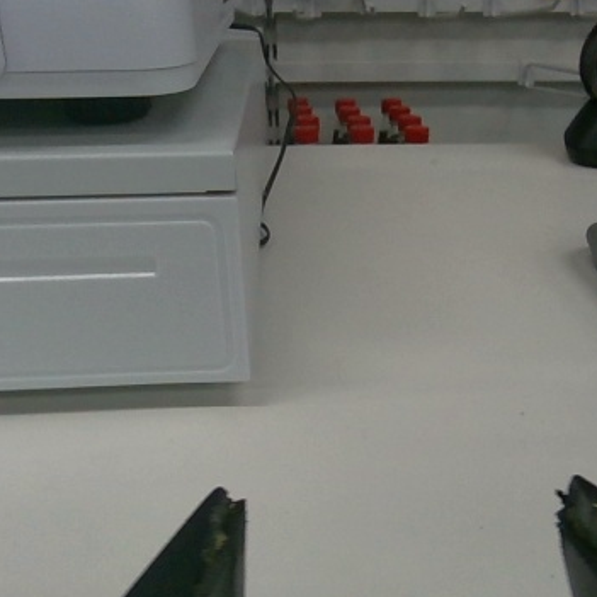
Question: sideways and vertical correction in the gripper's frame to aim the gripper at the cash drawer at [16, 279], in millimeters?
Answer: left 126; down 38

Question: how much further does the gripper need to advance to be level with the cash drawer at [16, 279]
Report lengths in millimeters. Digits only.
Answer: 162

